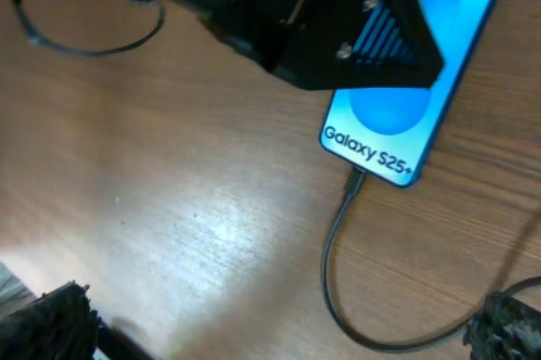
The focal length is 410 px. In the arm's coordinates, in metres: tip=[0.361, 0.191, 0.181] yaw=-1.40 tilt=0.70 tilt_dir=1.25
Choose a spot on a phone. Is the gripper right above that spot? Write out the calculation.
Phone: pixel (382, 121)
Spot straight below the gripper: (475, 188)
Error right in the picture ≈ -0.058 m
Error up in the picture ≈ 0.039 m
Picture right, in the arm's axes = (cos(yaw), sin(yaw)) = (cos(-1.40), sin(-1.40)) = (0.170, -0.985)
Picture up, in the arm's axes = (-sin(yaw), cos(yaw)) = (0.985, 0.170)
Move = error right * picture right + error up * picture up = -0.058 * (0.170, -0.985) + 0.039 * (0.985, 0.170) = (0.029, 0.064) m
New position = tip + move = (0.361, 0.191) + (0.029, 0.064) = (0.390, 0.255) m
Length of the move = sqrt(0.029^2 + 0.064^2) = 0.070 m
Lined up (within 0.02 m)? 0.070 >= 0.02, so no
